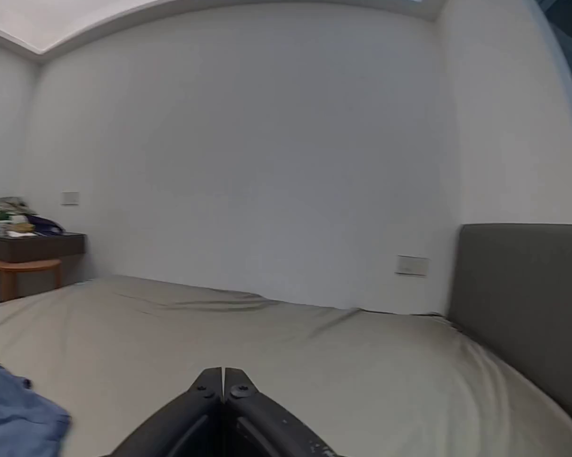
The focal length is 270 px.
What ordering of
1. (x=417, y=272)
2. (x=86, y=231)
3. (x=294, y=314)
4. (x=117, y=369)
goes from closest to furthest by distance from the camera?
(x=117, y=369)
(x=294, y=314)
(x=417, y=272)
(x=86, y=231)

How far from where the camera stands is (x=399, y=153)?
134.3 cm

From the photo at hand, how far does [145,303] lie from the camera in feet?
3.338

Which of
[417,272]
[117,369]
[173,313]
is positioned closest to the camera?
[117,369]

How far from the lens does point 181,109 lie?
1409 mm

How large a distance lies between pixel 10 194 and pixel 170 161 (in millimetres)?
1620

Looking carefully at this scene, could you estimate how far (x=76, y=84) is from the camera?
57.37 inches

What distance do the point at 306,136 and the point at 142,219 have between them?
1.049 m

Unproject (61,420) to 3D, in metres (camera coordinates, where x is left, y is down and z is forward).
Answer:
(0.378, 0.339, 0.263)

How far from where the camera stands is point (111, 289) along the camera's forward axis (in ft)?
3.664

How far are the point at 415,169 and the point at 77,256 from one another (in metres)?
2.193

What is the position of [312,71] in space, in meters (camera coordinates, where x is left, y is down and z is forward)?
(-0.189, -0.886, 1.373)

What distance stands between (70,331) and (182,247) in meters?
0.836

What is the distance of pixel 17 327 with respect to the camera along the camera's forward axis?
50.7cm

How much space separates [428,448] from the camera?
14.52 inches

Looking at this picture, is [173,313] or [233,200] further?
[233,200]

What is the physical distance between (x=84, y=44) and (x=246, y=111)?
167.3 cm

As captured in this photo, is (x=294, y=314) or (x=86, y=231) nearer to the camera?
(x=294, y=314)

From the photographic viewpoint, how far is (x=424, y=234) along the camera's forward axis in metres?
1.329

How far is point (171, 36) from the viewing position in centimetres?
141.5

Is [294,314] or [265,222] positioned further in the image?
[265,222]

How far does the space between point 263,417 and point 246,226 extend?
134.0cm

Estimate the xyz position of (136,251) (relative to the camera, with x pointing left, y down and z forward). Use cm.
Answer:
(88.6, 13.0, 142.3)
